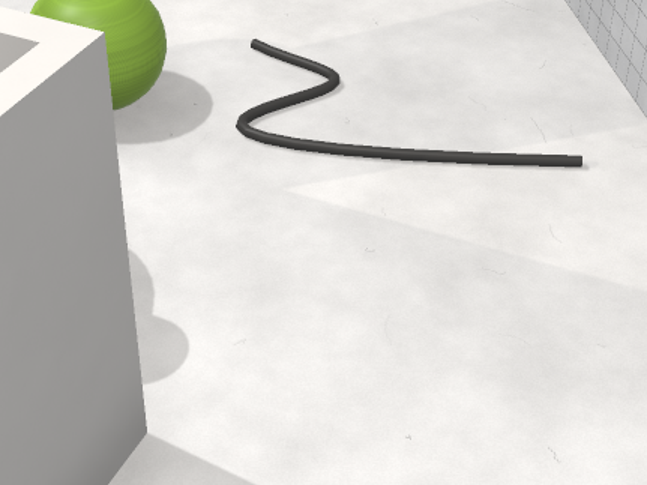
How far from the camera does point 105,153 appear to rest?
1.203 ft

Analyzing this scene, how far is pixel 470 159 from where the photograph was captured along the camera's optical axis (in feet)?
1.932

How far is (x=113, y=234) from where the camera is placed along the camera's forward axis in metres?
0.386

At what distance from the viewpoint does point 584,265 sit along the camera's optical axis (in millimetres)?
533

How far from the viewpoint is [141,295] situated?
1.684ft

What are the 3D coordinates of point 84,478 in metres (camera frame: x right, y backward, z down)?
(-0.082, -0.415, 0.081)

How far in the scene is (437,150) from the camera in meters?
0.591

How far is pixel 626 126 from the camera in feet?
2.037

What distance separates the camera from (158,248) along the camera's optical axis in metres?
0.538

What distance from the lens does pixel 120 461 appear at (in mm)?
438
